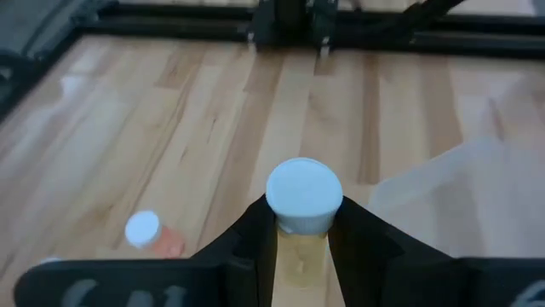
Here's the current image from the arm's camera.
Measured across, the white cap at (x=303, y=194) comes to 2.5 cm.
The z-distance from the camera to the bottle at (x=148, y=234) is 20.5 cm.
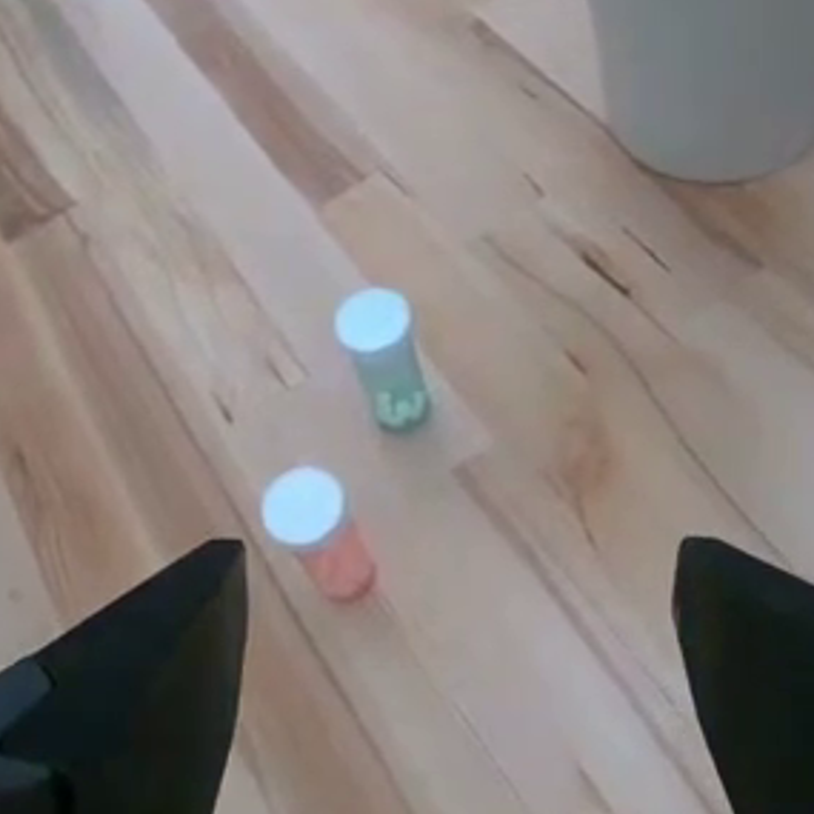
Measured across, the round white cap at (x=304, y=501) comes to 2.6 cm.
The z-distance from the camera to the round white cap at (x=304, y=501) is 29.1 cm.
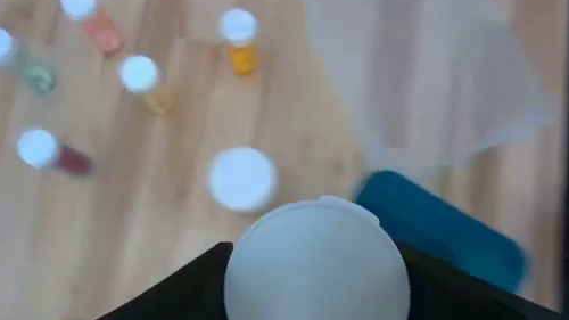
The z-distance from the camera to the white cap at (x=242, y=171) is 25.2 cm.
